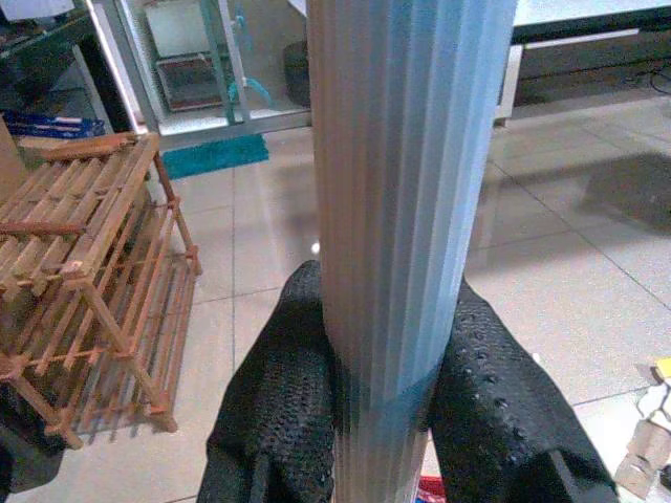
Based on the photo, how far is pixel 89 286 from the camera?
0.676 metres

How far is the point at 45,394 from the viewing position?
0.869 metres

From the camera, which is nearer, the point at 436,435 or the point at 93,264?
the point at 436,435

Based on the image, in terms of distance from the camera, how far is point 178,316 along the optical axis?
3.893 ft

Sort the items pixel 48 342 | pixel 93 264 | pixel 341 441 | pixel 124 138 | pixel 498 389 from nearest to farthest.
pixel 498 389 < pixel 341 441 < pixel 93 264 < pixel 48 342 < pixel 124 138

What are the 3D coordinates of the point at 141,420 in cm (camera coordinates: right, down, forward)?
(-44.4, 38.7, 96.6)

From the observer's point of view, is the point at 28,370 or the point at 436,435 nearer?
the point at 436,435

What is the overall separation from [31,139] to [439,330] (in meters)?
1.368

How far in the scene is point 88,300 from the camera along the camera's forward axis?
0.686m

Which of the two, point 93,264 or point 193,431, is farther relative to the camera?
point 193,431

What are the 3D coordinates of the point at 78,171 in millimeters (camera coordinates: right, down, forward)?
(-603, -183, 995)

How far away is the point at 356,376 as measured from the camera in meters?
0.067

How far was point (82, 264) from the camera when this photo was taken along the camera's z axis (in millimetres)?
667

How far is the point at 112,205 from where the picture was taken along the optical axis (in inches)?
32.90

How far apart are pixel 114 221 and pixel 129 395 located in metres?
0.459

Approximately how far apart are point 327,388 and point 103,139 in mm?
1183

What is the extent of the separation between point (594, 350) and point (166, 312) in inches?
43.71

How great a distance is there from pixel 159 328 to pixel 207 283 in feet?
0.681

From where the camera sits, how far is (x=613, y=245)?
1283 millimetres

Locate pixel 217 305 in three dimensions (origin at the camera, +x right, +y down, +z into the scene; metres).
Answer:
(-0.347, 0.161, 1.242)

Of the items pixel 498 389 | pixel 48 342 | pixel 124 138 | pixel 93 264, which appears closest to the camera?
pixel 498 389

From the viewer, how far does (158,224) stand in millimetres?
1145
